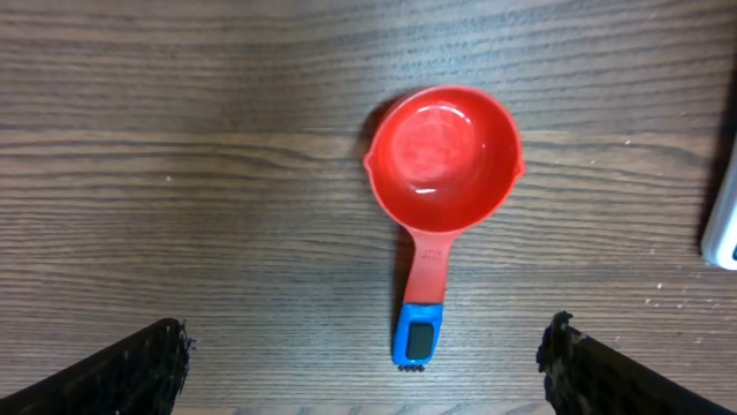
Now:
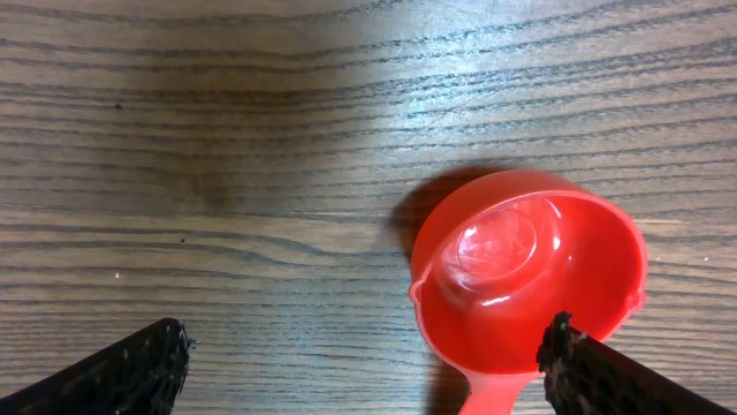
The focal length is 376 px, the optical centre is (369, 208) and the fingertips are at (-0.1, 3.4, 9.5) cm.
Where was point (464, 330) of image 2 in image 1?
[412, 204]
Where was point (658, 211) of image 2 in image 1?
[551, 124]
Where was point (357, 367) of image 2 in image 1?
[340, 251]
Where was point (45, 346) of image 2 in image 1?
[117, 234]
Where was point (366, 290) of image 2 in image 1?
[344, 188]
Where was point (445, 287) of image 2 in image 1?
[395, 172]
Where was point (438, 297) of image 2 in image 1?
[389, 177]
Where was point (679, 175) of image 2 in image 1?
[562, 97]
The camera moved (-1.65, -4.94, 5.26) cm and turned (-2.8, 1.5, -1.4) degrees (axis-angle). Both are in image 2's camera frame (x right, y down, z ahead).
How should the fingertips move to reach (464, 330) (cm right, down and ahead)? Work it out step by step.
Match in image 1: (412, 204)
Lens distortion: small
With the camera's turn undone = (412, 204) rotated by (2.8, -1.5, 1.4) degrees = (402, 187)
Parallax in y = 187 - 330 = -143 px
Pixels from centre = 187 - 208 = -21 px
Depth = (focal length * move down - pixels from centre * move ahead) / parallax = (376 * (-4.94) - (-21) * 5.26) / (-143) = (-1857.44 - (-110.46)) / (-143) = -1746.98 / (-143) = 12.2 cm
Right of the camera = (x - centre x) * depth / focal length = (464 - 369) * 12.2 / 376 = 3.1 cm
Down from the camera = (y - centre y) * depth / focal length = (330 - 208) * 12.2 / 376 = 4.0 cm
From the fingertips = (right, down, depth) - fingertips = (3.1, 4.0, 12.2) - (-0.1, 3.4, 9.5) = (3.2, 0.6, 2.7) cm
Would closing now pinch that exact spot? no
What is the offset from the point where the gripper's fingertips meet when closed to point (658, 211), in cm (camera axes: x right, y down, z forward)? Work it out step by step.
Match in image 1: (551, 124)
Lens distortion: small
With the camera's turn undone = (551, 124) rotated by (2.8, -1.5, 1.4) degrees = (543, 110)
Parallax in x = 543 - 658 = -115 px
Pixels from centre = 543 - 369 = 174 px
Depth = (focal length * move right - pixels from centre * move ahead) / parallax = (376 * (-1.65) - 174 * 5.26) / (-115) = (-620.4 - 915.24) / (-115) = -1535.64 / (-115) = 13.4 cm
Right of the camera = (x - centre x) * depth / focal length = (658 - 369) * 13.4 / 376 = 10.3 cm
Down from the camera = (y - centre y) * depth / focal length = (211 - 208) * 13.4 / 376 = 0.1 cm
From the fingertips = (right, down, depth) - fingertips = (10.3, 0.1, 13.4) - (-0.1, 3.4, 9.5) = (10.4, -3.3, 3.9) cm
Would closing now pinch that exact spot? no
